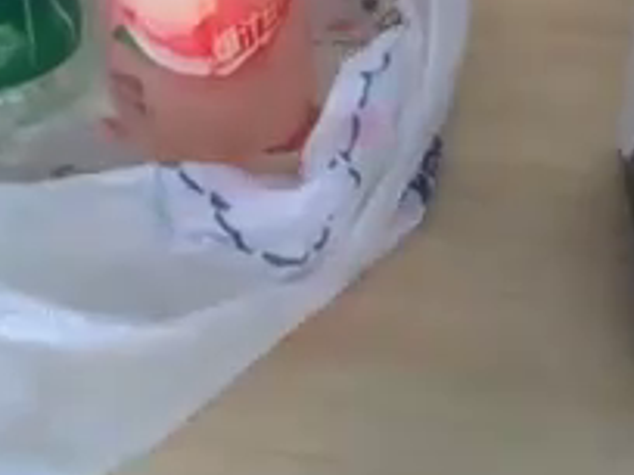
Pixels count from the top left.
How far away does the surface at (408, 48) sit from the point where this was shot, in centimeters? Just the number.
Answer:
27.4
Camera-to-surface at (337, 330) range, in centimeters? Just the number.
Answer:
27.0
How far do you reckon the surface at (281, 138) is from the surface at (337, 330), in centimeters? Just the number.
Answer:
7.6
